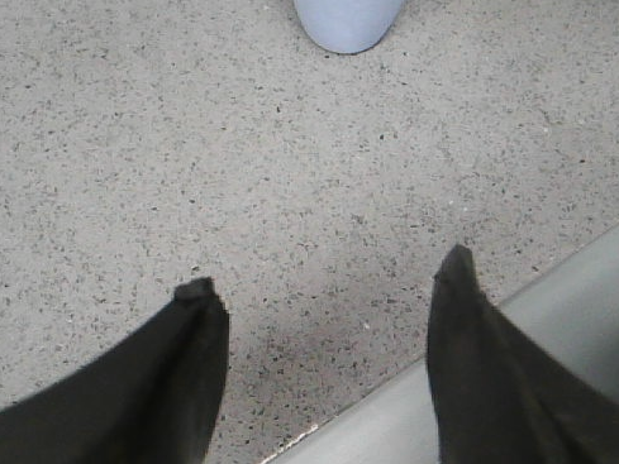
From the viewpoint of this photo, the point at column 133, row 38 is 37.3 cm away.
Between the point at column 146, row 82 and the point at column 325, row 401, the greater distance from the camera belongs to the point at column 146, row 82.
The distance of the point at column 133, row 38 from the point at column 146, row 82 is about 3.3 cm.
Judging by eye, the point at column 405, row 152 is 34.9 cm from the camera.
The real-world distance between the point at column 90, row 297 and the point at column 532, row 230 is approximately 23.3 cm.
The range from the camera to the point at column 90, row 297 is 32.2 cm.
The distance from the point at column 325, row 401 to the point at column 405, row 152 is 14.1 cm.
The point at column 287, row 407 appears at a camera distance of 30.5 cm.
